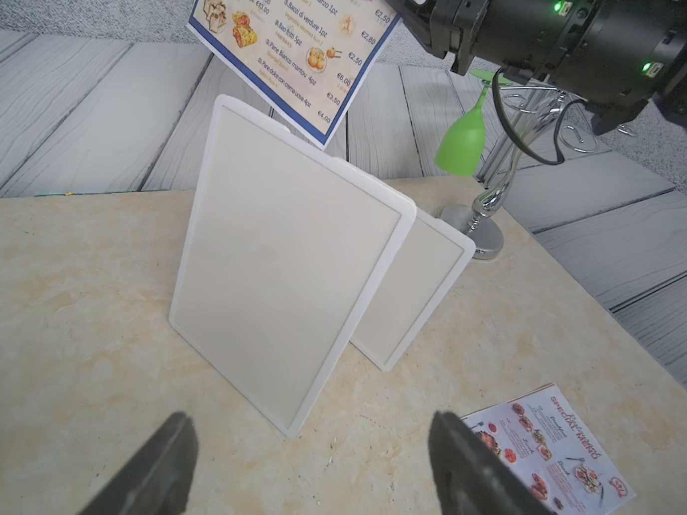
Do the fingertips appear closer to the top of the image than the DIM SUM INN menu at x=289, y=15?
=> No
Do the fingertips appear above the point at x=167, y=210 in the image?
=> No
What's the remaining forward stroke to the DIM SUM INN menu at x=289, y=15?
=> Roughly 26.4 cm
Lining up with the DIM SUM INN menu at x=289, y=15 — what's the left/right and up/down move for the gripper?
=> Left 1.1 cm / up 11.5 cm
